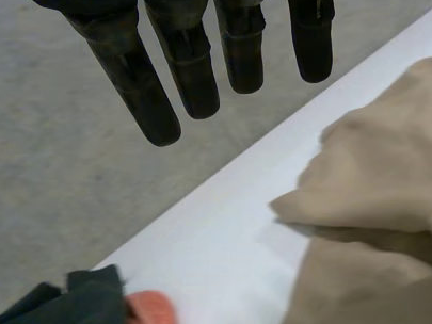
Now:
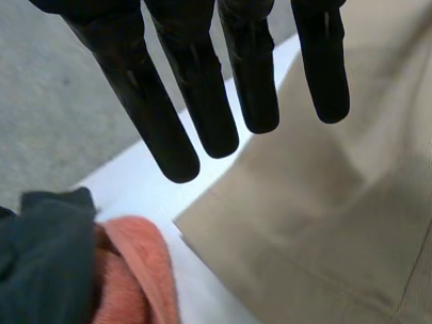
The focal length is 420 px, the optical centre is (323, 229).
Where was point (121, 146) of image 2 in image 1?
[143, 223]
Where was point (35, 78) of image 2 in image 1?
[75, 178]
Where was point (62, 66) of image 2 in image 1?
[95, 167]
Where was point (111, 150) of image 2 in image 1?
[134, 228]
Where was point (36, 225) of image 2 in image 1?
[83, 302]
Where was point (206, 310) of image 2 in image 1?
out of view
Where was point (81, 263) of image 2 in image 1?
out of view
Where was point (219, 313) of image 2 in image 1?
out of view
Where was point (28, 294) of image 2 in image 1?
out of view
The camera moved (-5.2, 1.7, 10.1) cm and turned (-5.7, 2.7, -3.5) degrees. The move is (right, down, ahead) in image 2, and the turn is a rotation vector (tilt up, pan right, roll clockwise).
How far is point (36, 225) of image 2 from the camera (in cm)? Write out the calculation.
In image 1: (83, 302)
Lens distortion: small
With the camera's turn undone = (83, 302) rotated by (5.7, -2.7, 3.5) degrees = (56, 245)
Shift in x = 56 - 36 = 20 px
Pixels from centre = 56 - 323 = -267 px
Depth = (focal length × move right - pixels from centre × move ahead) / shift = (420 × (-5.2) - (-267) × 10.1) / 20 = (-2184 - (-2696.7)) / 20 = 512.7 / 20 = 25.6 cm
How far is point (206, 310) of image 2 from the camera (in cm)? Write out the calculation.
In image 1: out of view, so can't triangulate
Estimated depth ≈ 20.4 cm
